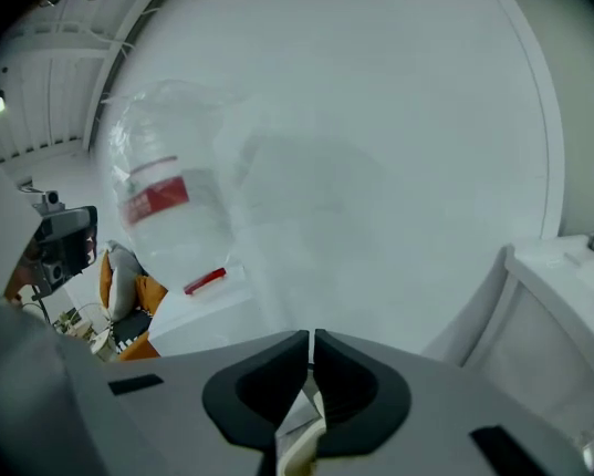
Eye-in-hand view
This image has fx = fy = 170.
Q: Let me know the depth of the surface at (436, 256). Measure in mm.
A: Its depth is about 386 millimeters.
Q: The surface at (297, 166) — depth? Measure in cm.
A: 47.3 centimeters.
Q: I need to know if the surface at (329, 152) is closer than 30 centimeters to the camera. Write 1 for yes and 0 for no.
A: 0
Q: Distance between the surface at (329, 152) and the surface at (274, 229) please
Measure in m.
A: Around 0.301 meters, point to point.
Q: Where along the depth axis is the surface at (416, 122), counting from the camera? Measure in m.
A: 0.306 meters, roughly.
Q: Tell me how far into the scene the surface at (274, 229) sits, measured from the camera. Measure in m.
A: The depth is 0.577 meters.
